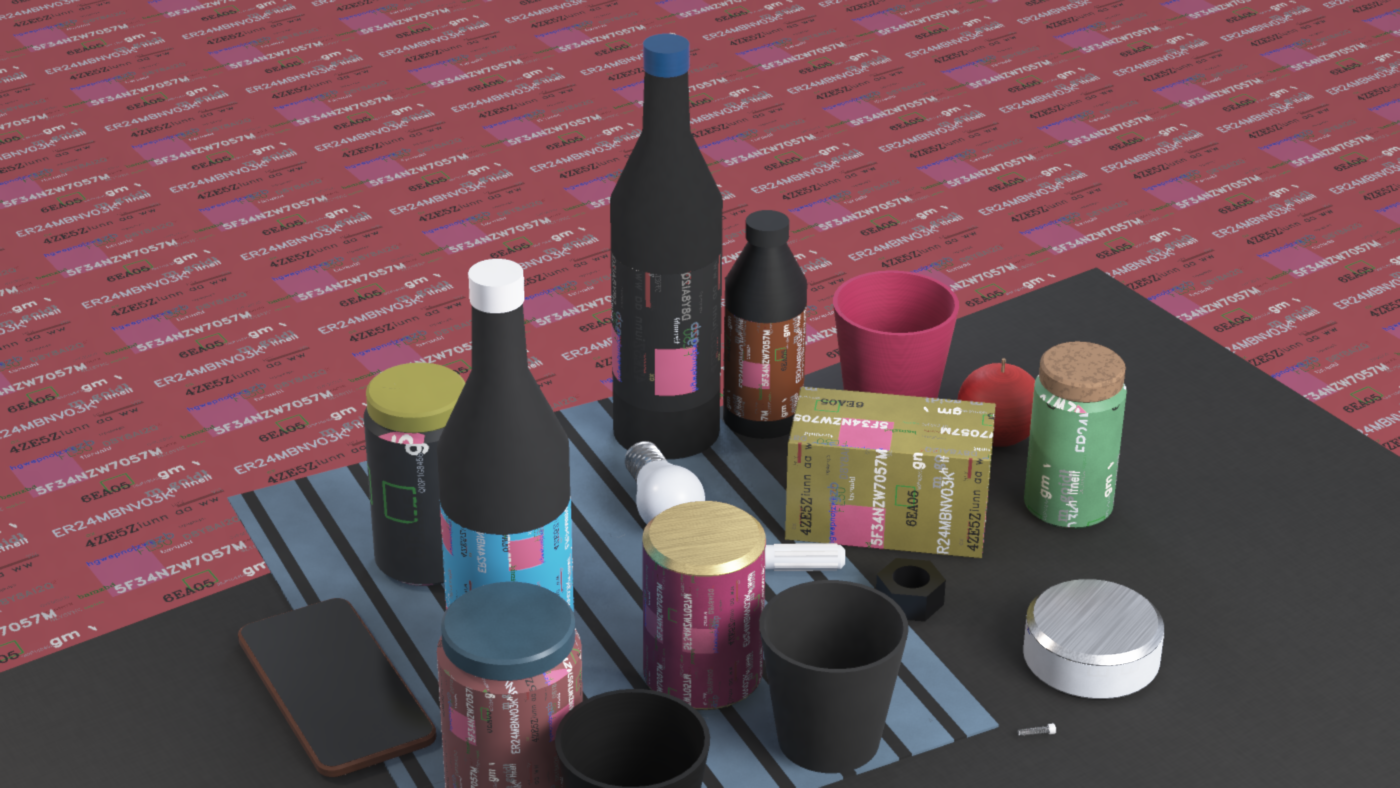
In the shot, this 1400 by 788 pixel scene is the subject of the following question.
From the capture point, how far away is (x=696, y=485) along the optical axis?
1.70 metres

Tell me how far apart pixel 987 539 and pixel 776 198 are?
232.5 centimetres

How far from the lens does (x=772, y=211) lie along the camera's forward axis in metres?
1.77

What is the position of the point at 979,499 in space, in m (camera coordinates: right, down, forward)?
(0.182, 0.069, 1.672)

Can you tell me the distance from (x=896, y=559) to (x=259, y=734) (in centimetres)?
42.2

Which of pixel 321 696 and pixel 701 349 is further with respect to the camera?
pixel 701 349

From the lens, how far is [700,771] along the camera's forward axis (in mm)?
1398

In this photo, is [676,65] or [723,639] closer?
[723,639]

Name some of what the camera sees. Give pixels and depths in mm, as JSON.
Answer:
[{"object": "bottle", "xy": [666, 272], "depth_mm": 1710}, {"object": "jar", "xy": [408, 467], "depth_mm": 1610}]

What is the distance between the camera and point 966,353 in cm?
191.6

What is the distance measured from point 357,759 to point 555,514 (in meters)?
0.19

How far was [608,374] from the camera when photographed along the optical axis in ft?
11.73

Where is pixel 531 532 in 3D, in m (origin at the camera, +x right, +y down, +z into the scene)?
(-0.096, 0.079, 1.466)

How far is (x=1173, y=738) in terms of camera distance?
1549 millimetres

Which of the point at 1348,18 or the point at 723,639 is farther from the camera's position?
the point at 1348,18

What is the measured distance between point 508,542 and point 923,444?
331mm

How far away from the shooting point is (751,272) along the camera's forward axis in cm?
175.8

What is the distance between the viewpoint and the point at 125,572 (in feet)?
10.44
